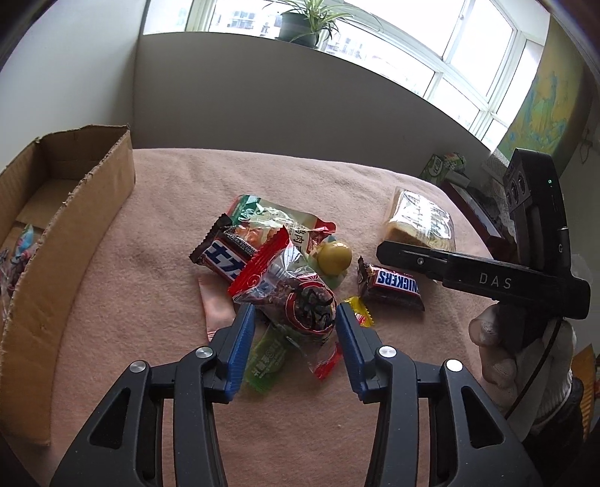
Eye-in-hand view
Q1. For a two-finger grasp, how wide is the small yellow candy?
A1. 2.9 cm.

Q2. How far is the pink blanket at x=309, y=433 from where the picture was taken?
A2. 10.6 cm.

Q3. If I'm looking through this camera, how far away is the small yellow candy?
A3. 17.9 cm.

